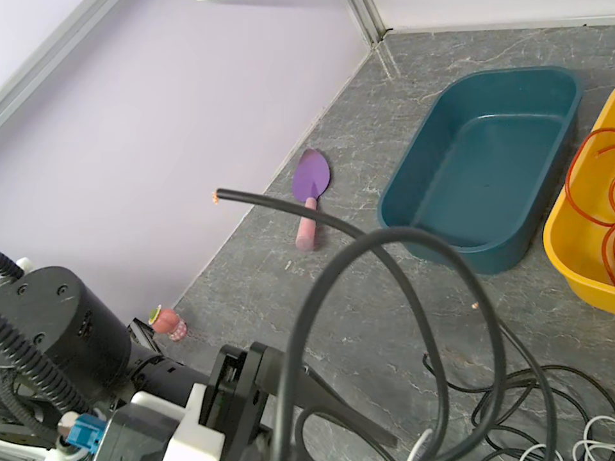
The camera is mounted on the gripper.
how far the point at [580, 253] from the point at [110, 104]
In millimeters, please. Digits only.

632

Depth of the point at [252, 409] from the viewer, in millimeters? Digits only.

234

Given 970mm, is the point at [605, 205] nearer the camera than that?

Yes.

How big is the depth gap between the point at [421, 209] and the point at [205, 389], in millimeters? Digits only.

336

